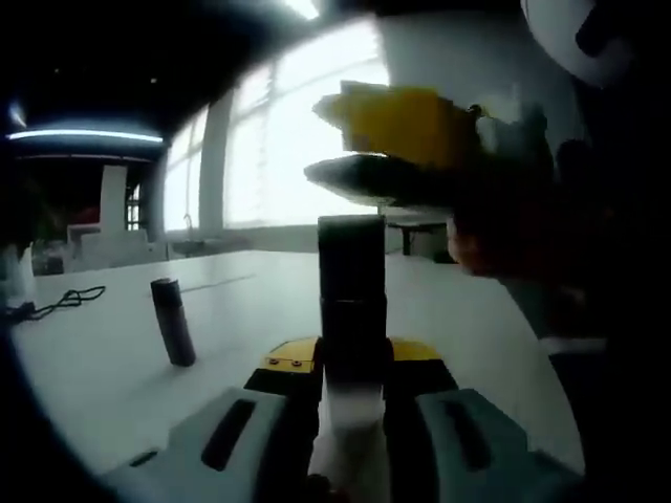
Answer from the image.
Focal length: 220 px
measured depth of the surface at 312,78:
1.45 m
more distant: the surface at 317,83 or the surface at 177,198:
the surface at 177,198
farther from camera (the surface at 202,168 vs the surface at 241,150):
the surface at 202,168
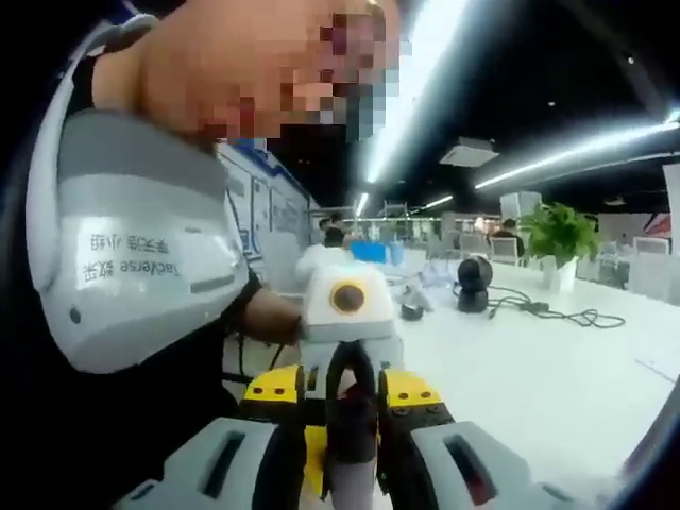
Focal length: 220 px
measured depth of the surface at 440,192:
5.04 m
more distant: the surface at 449,386 or the surface at 531,324:
the surface at 531,324
farther from camera (the surface at 301,388 vs the surface at 277,257):
the surface at 277,257
